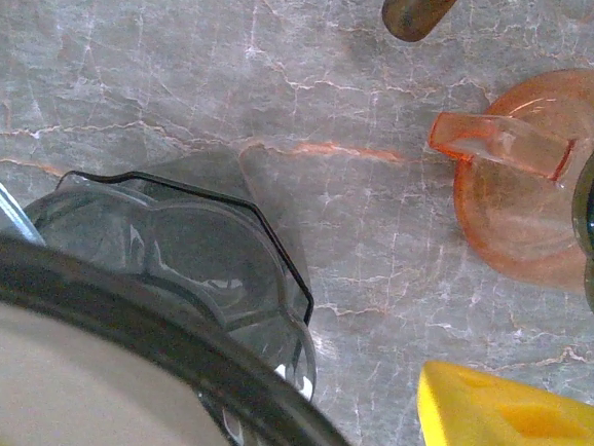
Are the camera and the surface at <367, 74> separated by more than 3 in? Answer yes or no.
yes
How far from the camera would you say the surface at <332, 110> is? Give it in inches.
8 in
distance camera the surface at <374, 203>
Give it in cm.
21 cm
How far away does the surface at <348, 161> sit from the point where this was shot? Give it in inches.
8 in
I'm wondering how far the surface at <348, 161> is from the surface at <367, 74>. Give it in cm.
4 cm
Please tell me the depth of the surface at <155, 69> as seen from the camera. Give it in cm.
19 cm
